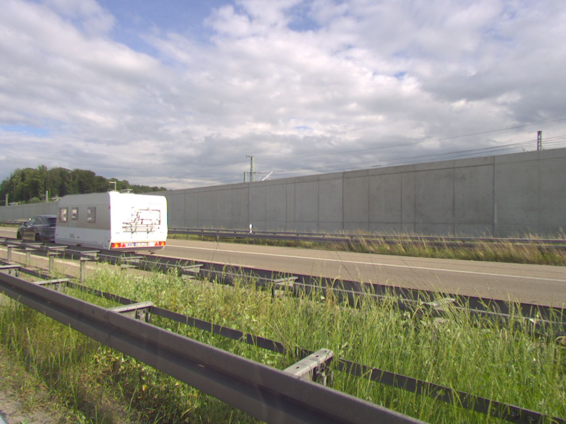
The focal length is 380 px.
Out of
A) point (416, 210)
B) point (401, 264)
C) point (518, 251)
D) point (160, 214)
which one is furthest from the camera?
point (416, 210)

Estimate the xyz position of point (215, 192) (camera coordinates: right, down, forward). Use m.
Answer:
(-6.69, -1.86, 37.87)

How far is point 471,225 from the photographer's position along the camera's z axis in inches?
886

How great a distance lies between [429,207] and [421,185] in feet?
4.69

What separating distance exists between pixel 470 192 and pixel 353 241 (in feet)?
25.7

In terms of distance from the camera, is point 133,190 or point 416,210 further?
point 416,210

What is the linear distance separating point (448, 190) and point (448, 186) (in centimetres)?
24

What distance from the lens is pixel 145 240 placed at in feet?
36.6

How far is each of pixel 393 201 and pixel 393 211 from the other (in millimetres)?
650

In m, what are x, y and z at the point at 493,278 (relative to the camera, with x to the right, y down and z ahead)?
(5.65, 1.73, 10.33)

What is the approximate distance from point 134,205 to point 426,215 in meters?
18.6

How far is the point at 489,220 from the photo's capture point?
21.9m

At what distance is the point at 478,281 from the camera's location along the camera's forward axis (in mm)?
9737

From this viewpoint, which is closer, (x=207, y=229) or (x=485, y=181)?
(x=207, y=229)

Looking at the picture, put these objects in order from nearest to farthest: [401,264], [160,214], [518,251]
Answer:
[160,214] < [401,264] < [518,251]

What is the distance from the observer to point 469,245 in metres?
17.1

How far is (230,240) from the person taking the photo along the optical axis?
28.9 metres

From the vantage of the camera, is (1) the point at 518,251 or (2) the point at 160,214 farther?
(1) the point at 518,251

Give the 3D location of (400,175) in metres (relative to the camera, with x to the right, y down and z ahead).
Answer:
(7.80, -2.38, 25.42)

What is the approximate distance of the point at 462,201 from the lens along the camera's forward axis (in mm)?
22884

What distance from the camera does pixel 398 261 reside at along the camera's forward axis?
15456 mm

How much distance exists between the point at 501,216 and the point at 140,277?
1978 cm

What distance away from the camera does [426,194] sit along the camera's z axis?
79.6 feet
